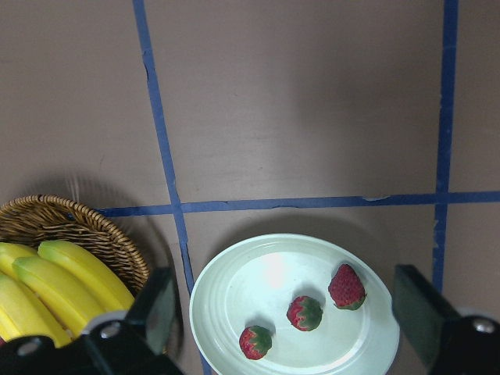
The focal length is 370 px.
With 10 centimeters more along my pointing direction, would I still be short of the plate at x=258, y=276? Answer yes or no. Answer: yes
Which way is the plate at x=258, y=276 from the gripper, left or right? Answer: left
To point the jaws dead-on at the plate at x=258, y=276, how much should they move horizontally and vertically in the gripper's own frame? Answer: 1.4 centimeters to the left, 8.8 centimeters down
